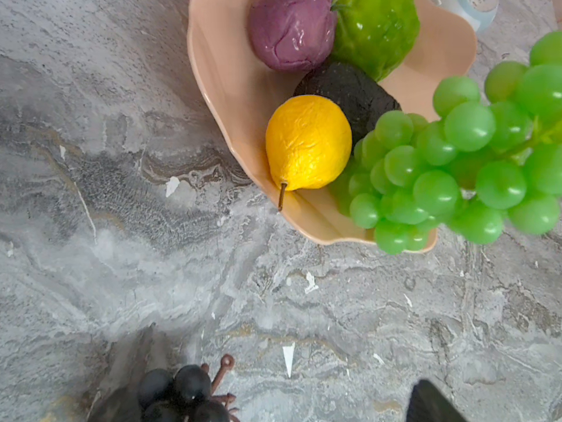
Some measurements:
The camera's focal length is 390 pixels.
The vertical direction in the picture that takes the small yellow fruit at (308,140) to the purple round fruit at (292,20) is up.
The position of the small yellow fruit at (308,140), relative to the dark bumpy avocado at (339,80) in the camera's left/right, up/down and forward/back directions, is 0.9 inches to the left, 1.6 inches down and 1.6 inches back.
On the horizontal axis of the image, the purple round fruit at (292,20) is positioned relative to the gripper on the right.
